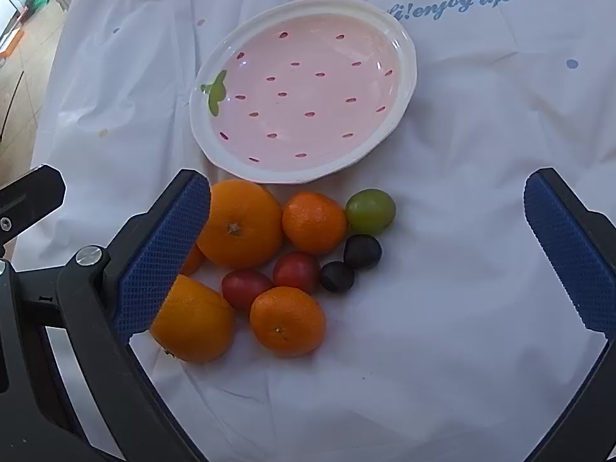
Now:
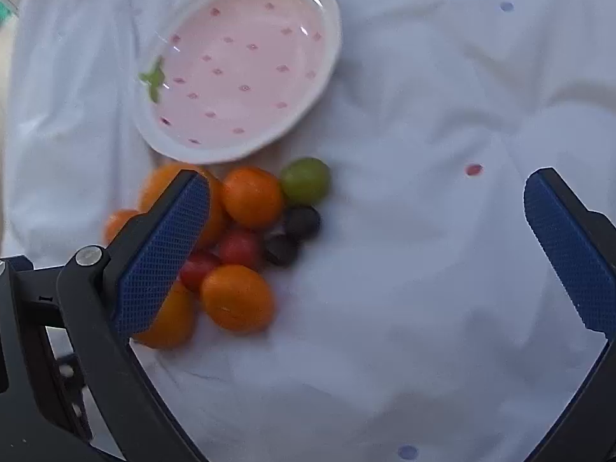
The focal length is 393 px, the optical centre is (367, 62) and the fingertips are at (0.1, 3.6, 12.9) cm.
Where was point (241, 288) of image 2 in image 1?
[296, 311]
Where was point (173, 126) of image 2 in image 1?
[231, 141]
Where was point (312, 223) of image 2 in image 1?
[373, 254]
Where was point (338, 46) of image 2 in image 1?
[413, 85]
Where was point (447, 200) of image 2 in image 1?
[505, 244]
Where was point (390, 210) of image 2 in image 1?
[451, 248]
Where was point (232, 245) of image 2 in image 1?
[287, 267]
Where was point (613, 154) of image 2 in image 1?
out of view
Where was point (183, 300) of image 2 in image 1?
[224, 315]
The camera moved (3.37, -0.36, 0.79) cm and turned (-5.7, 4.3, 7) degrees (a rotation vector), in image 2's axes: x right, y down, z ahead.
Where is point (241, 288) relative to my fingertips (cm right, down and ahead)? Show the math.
Match in image 1: (296, 311)
Lens distortion: too large to triangulate
Depth ≈ 18.7 cm
Right of the camera ≈ -7.1 cm
Down from the camera ≈ 12.7 cm
From the fingertips = (right, down, depth) - fingertips = (-7.1, 12.7, 18.7) - (0.1, 3.6, 12.9) = (-7.2, 9.1, 5.8) cm
Between the fingers? no
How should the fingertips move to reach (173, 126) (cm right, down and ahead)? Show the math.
Match in image 1: (231, 141)
Lens distortion: too large to triangulate
Depth ≈ 29.6 cm
Right of the camera ≈ -16.1 cm
Down from the camera ≈ 5.3 cm
From the fingertips = (right, down, depth) - fingertips = (-16.1, 5.3, 29.6) - (0.1, 3.6, 12.9) = (-16.2, 1.7, 16.7) cm
Between the fingers? no
